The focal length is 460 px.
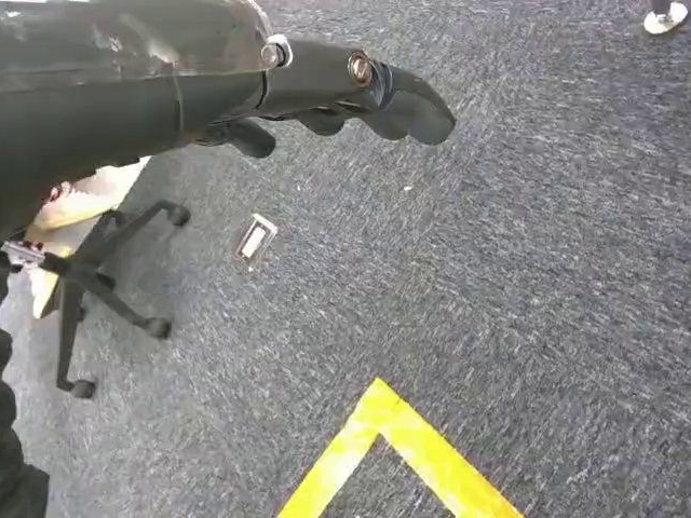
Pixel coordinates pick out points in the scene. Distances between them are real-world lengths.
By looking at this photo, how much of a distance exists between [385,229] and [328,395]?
29.5 cm

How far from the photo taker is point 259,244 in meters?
1.013

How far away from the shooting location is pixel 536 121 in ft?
2.327

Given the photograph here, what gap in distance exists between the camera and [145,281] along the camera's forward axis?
1265 millimetres

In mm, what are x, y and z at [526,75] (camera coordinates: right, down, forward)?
(292, -298, 752)

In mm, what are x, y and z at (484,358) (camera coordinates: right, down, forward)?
(183, 132, 615)

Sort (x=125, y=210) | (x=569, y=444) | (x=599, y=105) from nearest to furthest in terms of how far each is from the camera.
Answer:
(x=569, y=444)
(x=599, y=105)
(x=125, y=210)

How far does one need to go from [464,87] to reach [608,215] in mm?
358

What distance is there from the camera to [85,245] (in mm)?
1298

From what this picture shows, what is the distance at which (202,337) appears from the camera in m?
1.017

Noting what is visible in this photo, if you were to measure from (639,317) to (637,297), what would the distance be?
0.024m

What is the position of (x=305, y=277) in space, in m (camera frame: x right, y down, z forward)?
(-0.078, 0.036, 0.884)

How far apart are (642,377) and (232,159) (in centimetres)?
102.3

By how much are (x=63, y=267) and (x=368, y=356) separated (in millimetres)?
915

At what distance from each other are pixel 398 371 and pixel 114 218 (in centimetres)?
115.9

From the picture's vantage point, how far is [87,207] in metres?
1.381

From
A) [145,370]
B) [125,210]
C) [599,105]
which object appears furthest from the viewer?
[125,210]

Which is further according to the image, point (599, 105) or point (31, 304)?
point (31, 304)

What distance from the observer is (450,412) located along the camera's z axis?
614 millimetres

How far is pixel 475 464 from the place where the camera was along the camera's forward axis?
57.0 cm

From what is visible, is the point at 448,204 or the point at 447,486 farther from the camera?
the point at 448,204

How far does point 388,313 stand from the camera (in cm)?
73.5

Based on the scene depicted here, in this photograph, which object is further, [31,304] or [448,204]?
[31,304]
